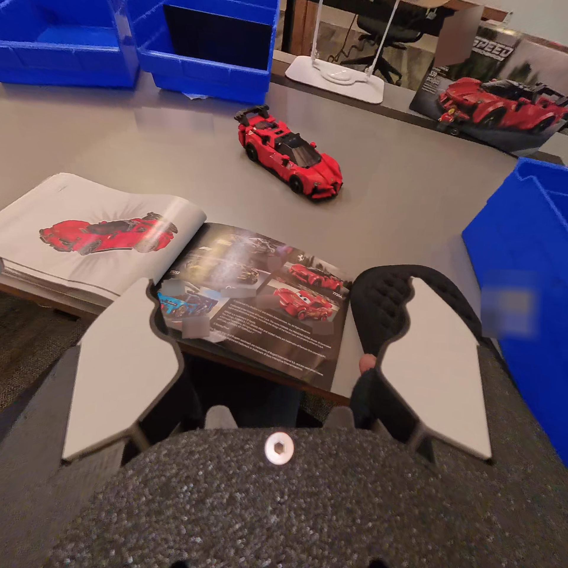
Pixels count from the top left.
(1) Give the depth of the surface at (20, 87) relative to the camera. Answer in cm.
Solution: 36.3 cm
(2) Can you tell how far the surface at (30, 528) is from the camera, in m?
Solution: 0.042 m
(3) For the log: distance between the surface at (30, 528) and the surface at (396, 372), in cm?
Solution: 8.5 cm
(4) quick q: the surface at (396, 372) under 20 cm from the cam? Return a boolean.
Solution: true
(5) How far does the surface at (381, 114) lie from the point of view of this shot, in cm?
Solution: 49.7 cm
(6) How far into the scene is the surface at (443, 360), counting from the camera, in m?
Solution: 0.074 m
